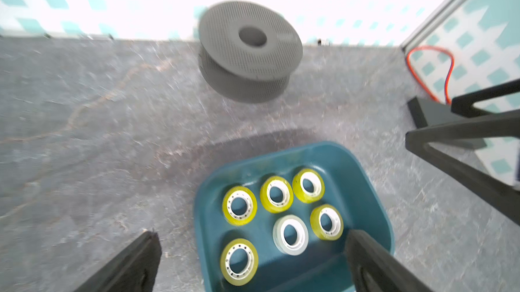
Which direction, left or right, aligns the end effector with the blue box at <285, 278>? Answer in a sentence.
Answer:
In the photo, the blue box at <285, 278> is found to the right of the gripper.
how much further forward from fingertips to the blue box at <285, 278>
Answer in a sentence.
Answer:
The forward offset of the blue box at <285, 278> from the gripper's fingertips along the gripper's pointing direction is 3.5 inches.
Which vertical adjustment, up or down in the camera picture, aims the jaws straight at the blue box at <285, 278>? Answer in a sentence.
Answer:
In the wrist camera frame, the gripper points at the blue box at <285, 278> by going down.
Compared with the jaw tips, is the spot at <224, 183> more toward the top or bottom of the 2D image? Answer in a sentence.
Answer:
The spot at <224, 183> is closer to the top edge than the jaw tips.
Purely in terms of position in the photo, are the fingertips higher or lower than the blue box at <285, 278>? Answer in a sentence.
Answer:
In the photo, the fingertips appear higher than the blue box at <285, 278>.
